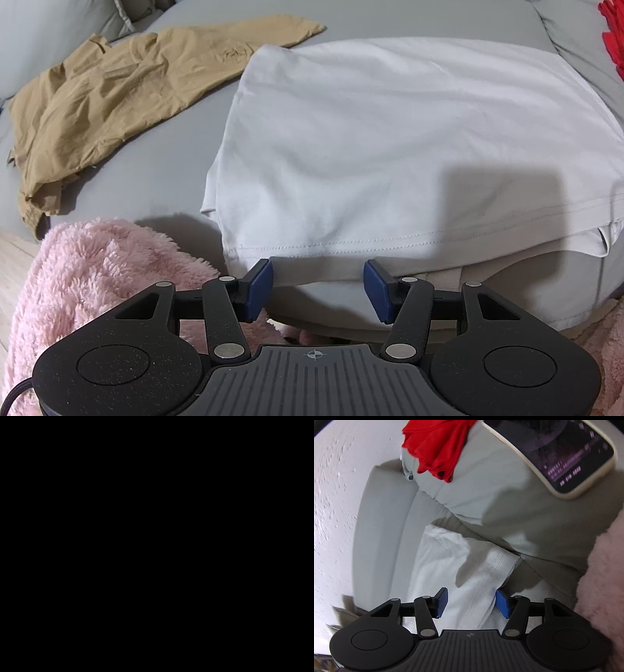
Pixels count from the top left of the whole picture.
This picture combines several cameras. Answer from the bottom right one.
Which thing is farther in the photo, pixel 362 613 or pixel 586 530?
pixel 362 613

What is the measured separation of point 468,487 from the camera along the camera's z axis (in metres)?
0.203

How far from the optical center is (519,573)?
0.153 m

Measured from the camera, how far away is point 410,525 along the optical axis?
47.6cm

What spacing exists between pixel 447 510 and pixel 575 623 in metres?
0.328

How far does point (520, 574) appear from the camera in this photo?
0.151 meters

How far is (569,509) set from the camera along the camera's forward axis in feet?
0.313

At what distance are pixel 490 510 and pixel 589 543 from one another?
0.128 m

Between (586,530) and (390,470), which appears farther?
(390,470)

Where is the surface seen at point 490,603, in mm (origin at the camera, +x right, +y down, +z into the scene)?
(22, 51, 151)

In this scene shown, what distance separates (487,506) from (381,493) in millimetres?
532

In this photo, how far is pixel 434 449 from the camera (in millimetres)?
187

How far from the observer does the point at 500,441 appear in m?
0.125

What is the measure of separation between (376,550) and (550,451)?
0.724m

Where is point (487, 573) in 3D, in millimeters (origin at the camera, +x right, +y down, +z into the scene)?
(19, 19, 159)

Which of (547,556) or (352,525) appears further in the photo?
(352,525)

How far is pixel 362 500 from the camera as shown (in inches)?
18.48
